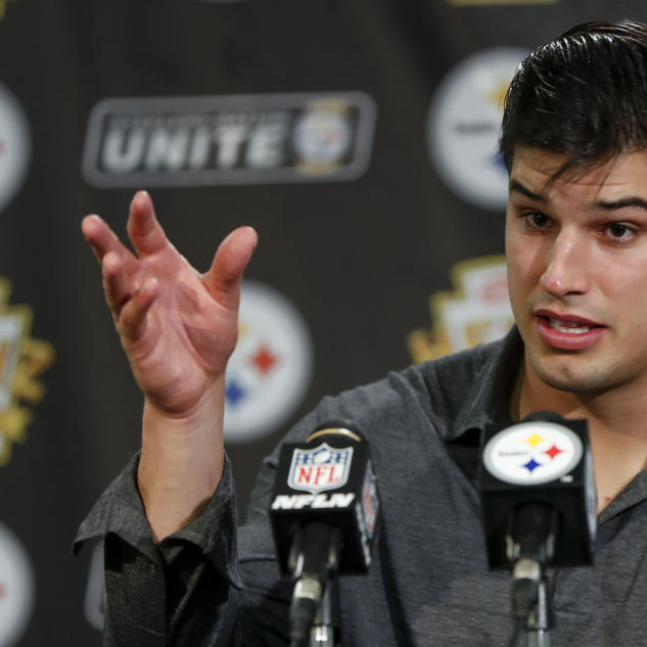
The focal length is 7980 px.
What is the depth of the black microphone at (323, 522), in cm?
479.8
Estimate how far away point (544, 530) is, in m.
4.792
